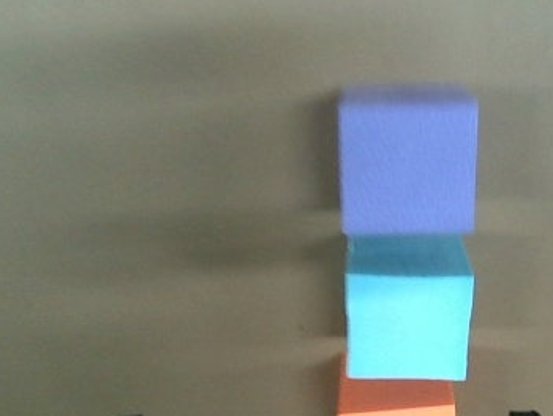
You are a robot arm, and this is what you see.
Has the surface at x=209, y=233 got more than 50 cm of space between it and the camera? No
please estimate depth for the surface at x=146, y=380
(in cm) About 39.7 cm from the camera.
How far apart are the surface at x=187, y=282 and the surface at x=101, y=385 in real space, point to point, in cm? Around 9.6 cm, point to point.
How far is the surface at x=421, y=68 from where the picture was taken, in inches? It's roughly 11.8 in from the lens.
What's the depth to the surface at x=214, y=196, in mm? 344 mm or so.
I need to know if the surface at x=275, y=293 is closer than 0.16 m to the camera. No
